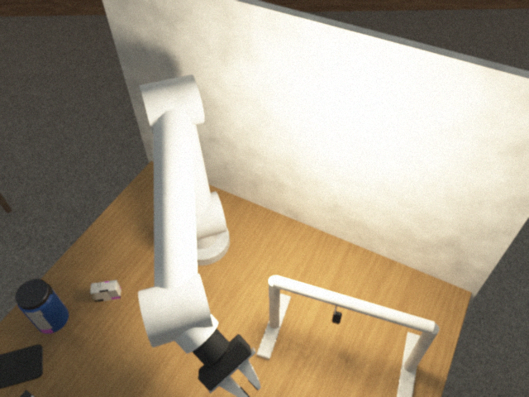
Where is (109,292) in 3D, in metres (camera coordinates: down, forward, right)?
(0.222, 1.142, -0.367)

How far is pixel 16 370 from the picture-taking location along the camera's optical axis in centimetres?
105.6

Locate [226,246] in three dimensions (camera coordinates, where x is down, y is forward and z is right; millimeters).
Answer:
(122, 1235, -96)

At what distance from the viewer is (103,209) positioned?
2.291 m

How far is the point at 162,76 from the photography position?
1.162 meters

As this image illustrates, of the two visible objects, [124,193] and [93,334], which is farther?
[124,193]

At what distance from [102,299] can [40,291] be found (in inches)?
6.33

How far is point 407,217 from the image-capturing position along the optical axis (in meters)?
1.095

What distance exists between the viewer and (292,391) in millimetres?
1028

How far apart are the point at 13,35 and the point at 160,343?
313.1 centimetres

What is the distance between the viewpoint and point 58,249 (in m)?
2.151

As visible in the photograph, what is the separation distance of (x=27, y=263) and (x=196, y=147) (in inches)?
56.03

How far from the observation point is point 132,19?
42.24 inches

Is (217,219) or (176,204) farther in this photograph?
(217,219)

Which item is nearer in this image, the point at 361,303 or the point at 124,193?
the point at 361,303

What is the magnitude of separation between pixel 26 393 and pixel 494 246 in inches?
37.83

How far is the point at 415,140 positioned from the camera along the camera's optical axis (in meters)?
0.930

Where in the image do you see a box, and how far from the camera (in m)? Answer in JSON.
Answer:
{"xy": [105, 290], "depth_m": 1.138}
